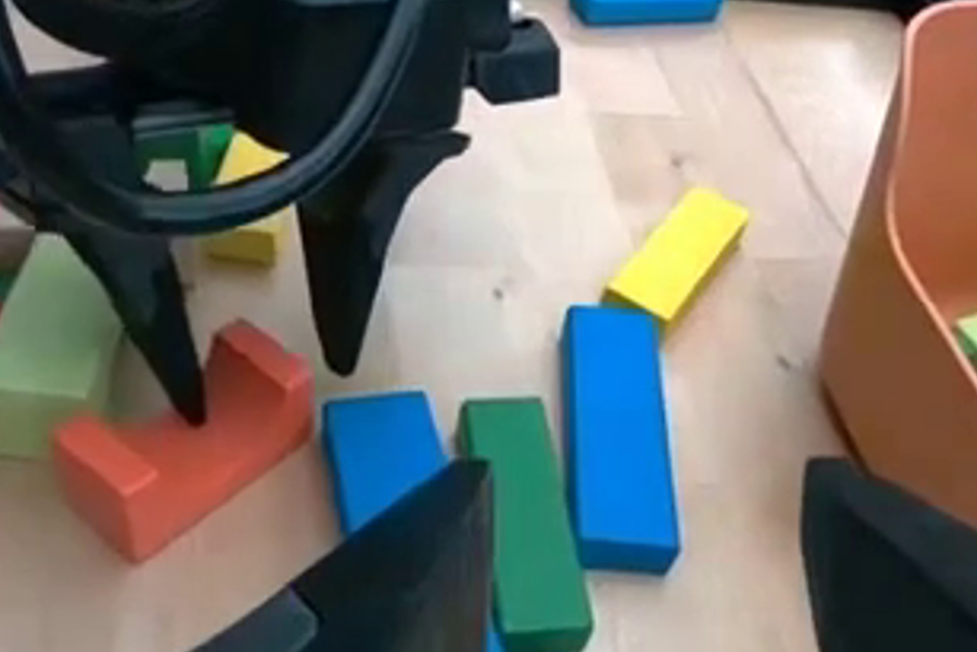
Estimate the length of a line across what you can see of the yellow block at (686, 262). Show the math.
Real size: about 2.8 cm
Edge pixels: (646, 232), (709, 280)
Size in pixels = sqrt((709 - 646)^2 + (280 - 232)^2) = 79 px
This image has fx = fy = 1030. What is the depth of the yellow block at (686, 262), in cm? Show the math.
Depth = focal length * real size / size in pixels = 1030 * 2.8 / 79 = 36.5 cm
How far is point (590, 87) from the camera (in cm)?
45.1
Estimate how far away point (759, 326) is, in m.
0.360
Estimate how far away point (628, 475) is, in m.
0.286
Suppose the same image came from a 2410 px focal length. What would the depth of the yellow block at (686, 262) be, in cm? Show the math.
Depth = focal length * real size / size in pixels = 2410 * 2.8 / 79 = 85.4 cm
